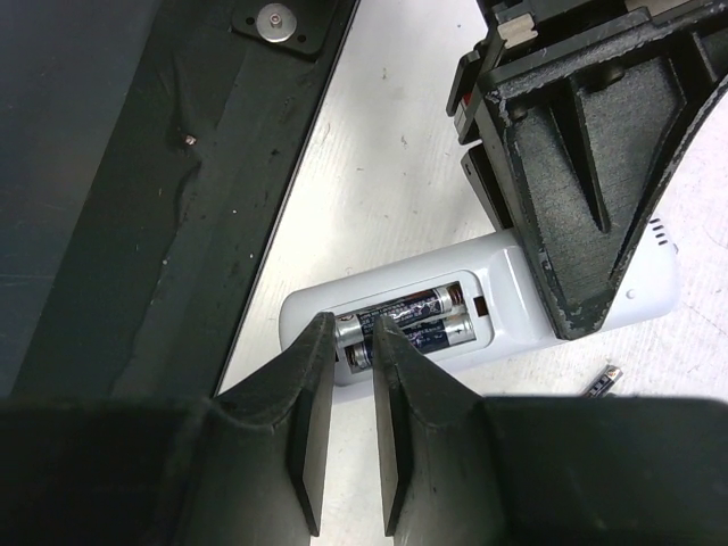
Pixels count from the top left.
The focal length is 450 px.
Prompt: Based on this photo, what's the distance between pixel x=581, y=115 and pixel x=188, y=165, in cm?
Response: 27.7 cm

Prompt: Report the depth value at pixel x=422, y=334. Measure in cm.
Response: 15.3 cm

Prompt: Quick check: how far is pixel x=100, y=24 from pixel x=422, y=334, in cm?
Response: 35.0 cm

